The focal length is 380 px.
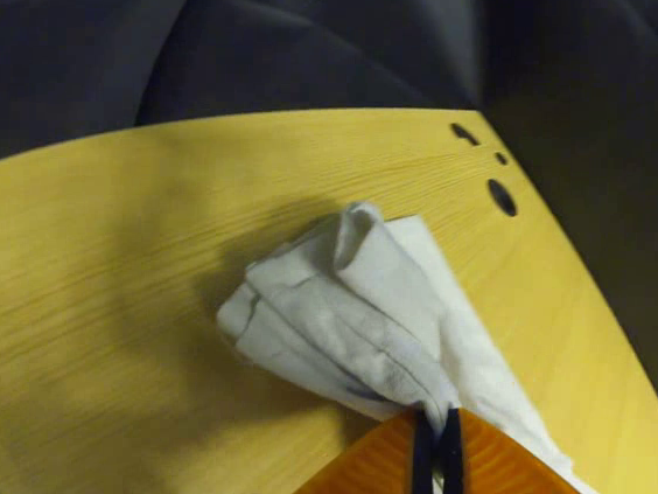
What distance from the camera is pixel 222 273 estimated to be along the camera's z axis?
178 millimetres

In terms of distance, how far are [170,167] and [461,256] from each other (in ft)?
0.752

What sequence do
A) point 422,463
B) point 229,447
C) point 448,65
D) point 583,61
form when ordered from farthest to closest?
point 448,65, point 583,61, point 229,447, point 422,463

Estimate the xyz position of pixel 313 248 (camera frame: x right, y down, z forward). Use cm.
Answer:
(-0.7, 0.1, 16.2)

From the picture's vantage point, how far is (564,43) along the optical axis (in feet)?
1.031

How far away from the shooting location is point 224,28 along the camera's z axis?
1.333 feet

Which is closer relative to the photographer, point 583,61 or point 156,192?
point 156,192

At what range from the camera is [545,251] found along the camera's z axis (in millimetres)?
392

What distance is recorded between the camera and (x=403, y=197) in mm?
291

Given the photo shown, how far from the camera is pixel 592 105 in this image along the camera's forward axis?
32.8 centimetres

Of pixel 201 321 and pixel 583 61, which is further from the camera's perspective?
pixel 583 61

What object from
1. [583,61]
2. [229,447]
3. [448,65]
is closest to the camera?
[229,447]

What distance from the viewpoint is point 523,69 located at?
1.274ft

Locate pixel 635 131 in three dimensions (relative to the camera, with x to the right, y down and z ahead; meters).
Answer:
(0.329, -0.154, 0.293)

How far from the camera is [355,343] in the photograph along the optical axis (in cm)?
13.9

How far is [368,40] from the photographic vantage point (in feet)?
1.441

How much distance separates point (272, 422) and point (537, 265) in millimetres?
338

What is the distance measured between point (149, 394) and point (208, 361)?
0.033 m

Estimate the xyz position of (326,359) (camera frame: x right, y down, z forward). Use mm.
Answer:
(-3, 49, 141)

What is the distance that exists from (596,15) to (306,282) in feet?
1.412

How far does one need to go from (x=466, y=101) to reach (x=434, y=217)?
320 mm

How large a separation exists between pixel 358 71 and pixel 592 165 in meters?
0.353

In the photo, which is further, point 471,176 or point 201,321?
point 471,176
